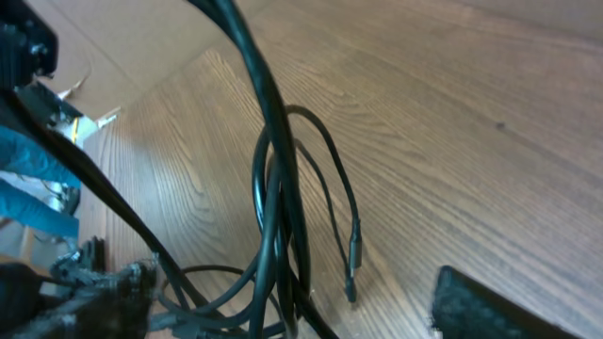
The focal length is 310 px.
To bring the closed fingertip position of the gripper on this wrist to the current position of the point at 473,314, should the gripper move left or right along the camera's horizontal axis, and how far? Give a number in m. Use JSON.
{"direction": "right", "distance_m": 0.043}

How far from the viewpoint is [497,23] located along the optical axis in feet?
1.496

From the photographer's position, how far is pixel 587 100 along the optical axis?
338 mm

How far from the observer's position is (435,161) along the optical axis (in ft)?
1.215

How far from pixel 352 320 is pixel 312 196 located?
0.528 ft

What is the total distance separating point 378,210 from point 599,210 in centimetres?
20.1

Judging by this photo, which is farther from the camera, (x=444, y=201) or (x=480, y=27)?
(x=480, y=27)

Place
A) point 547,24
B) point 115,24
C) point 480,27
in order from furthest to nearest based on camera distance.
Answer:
point 115,24
point 480,27
point 547,24

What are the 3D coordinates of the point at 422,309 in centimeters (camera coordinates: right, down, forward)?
(11.8, 13.5, 29.0)

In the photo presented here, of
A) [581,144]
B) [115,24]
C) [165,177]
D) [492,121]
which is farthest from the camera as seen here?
[115,24]

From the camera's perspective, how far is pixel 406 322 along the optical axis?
289 mm

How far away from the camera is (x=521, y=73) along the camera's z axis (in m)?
0.391

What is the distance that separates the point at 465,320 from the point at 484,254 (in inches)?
10.24

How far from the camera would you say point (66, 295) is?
15.65 inches

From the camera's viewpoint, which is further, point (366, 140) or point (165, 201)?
point (165, 201)

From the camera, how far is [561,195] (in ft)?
0.973

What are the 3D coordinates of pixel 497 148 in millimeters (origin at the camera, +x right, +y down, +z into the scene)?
(229, -23, 348)

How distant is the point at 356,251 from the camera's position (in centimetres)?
34.4

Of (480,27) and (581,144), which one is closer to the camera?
(581,144)

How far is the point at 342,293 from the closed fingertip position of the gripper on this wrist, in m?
0.258

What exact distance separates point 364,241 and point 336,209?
0.184ft

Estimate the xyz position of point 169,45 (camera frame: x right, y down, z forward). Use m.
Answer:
(-0.338, -0.319, 0.790)

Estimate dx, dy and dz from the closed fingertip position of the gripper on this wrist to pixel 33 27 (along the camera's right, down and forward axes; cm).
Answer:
(-7.5, -7.5, -0.9)

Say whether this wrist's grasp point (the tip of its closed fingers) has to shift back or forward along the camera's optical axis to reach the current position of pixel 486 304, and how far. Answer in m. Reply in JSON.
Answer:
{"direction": "back", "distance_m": 0.025}

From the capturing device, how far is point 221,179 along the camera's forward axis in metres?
0.504

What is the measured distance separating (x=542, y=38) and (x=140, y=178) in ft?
2.288

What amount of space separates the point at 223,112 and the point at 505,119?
0.472 meters
